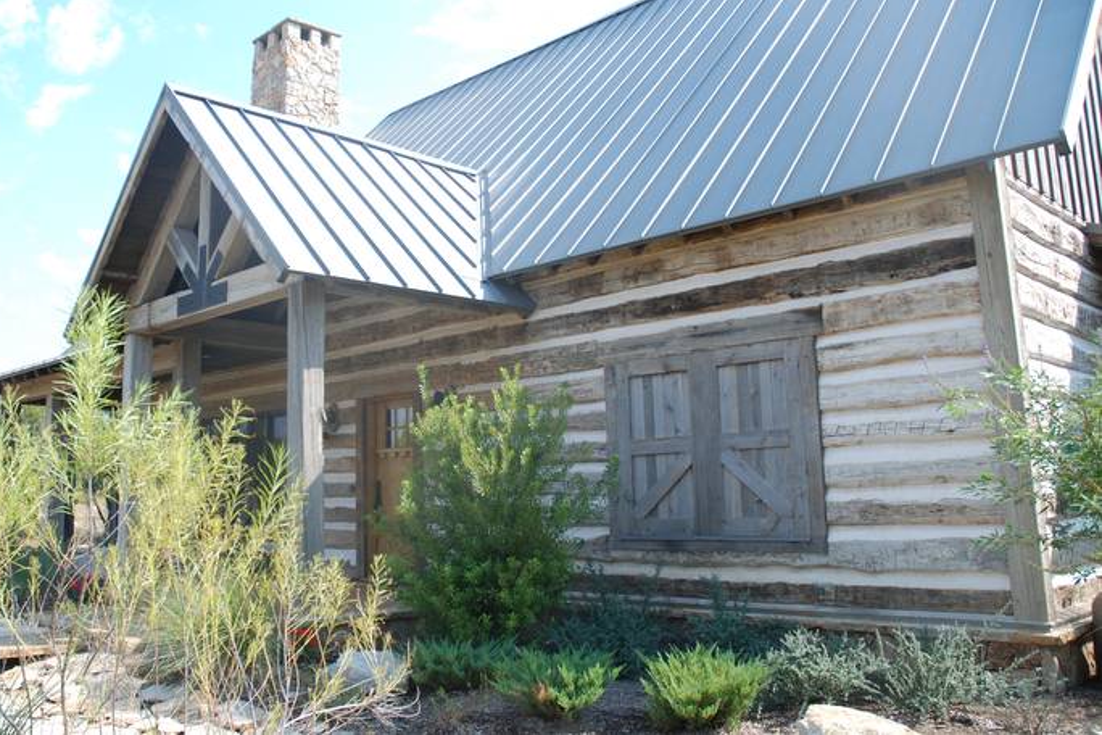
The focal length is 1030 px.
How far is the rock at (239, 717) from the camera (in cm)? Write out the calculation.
Endpoints: (220, 705), (263, 727)
Physical size ≈ 31.1 cm
Size in the image = sqrt((263 - 220)^2 + (727 - 705)^2) = 48 px
Depth = focal length * physical size / size in the image = 1030 * 31.1 / 48 = 667.4 cm
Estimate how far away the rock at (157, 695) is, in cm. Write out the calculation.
Endpoints: (138, 697), (181, 687)
Physical size ≈ 31.0 cm
Size in the image = sqrt((181 - 138)^2 + (697 - 687)^2) = 44 px
Depth = focal length * physical size / size in the image = 1030 * 31.0 / 44 = 725.7 cm
